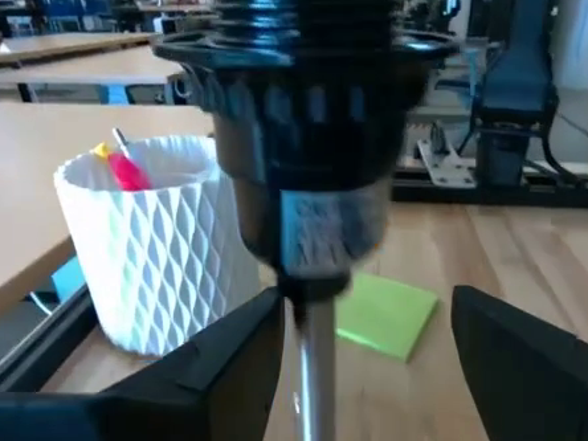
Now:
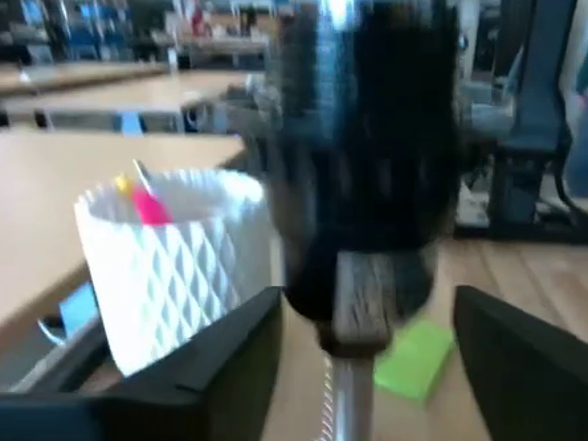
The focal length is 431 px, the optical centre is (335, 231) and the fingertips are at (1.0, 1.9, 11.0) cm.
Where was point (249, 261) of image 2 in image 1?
[227, 221]
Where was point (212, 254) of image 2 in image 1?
[191, 218]
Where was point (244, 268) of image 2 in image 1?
[224, 229]
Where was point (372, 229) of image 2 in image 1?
[316, 167]
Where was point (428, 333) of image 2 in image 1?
[412, 295]
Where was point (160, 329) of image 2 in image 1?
[143, 291]
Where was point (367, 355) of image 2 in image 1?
[325, 299]
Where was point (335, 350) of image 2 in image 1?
[296, 297]
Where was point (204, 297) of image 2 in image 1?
[185, 259]
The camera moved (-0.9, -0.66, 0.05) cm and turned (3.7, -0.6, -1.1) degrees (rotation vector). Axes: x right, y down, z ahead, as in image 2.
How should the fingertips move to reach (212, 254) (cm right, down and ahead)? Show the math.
Same point in image 1: (191, 218)
Lens distortion: small
With the camera's turn undone = (191, 218) rotated by (-3.7, 0.6, 1.1) degrees = (196, 243)
Parallax in x = 196 − 212 = -16 px
Pixels from centre = 196 − 335 = -139 px
Depth = (focal length × move right − pixels from centre × move ahead) ÷ parallax = (431 × (-0.9) − (-139) × 0.05) ÷ (-16) = (-387.9 − (-6.95)) ÷ (-16) = -380.95 ÷ (-16) = 23.8 cm
Right of the camera = (x − centre x) × depth ÷ focal length = (212 − 335) × 23.8 ÷ 431 = -6.8 cm
Down from the camera = (y − centre y) × depth ÷ focal length = (254 − 231) × 23.8 ÷ 431 = 1.3 cm
Offset = (right, down, depth) − fingertips = (-6.8, 1.3, 23.8) − (1.0, 1.9, 11.0) = (-7.8, -0.6, 12.8) cm
Between the fingers? no
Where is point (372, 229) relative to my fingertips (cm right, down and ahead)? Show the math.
Same point in image 1: (316, 167)
Lens distortion: small
With the camera's turn undone = (316, 167) rotated by (-3.7, 0.6, 1.1) degrees = (322, 195)
Parallax in x = 322 − 372 = -50 px
Pixels from centre = 322 − 335 = -13 px
Depth = (focal length × move right − pixels from centre × move ahead) ÷ parallax = (431 × (-0.9) − (-13) × 0.05) ÷ (-50) = (-387.9 − (-0.65)) ÷ (-50) = -387.25 ÷ (-50) = 7.7 cm
Right of the camera = (x − centre x) × depth ÷ focal length = (372 − 335) × 7.7 ÷ 431 = 0.7 cm
Down from the camera = (y − centre y) × depth ÷ focal length = (229 − 231) × 7.7 ÷ 431 = 0.0 cm
Offset = (right, down, depth) − fingertips = (0.7, 0.0, 7.7) − (1.0, 1.9, 11.0) = (-0.3, -1.9, -3.3) cm
Between the fingers? no
